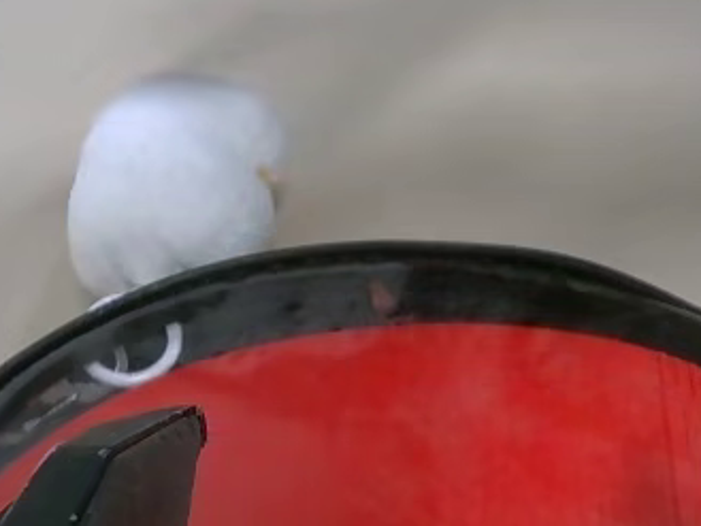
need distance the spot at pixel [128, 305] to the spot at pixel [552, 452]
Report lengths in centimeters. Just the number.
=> 10.0
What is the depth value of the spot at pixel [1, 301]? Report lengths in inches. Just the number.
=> 9.1
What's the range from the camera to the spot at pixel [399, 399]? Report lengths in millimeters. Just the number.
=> 156
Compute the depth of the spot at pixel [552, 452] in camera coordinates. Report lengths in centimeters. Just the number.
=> 13.5
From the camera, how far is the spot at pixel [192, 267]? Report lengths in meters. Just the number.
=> 0.203
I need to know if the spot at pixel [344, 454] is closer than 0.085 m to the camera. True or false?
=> False
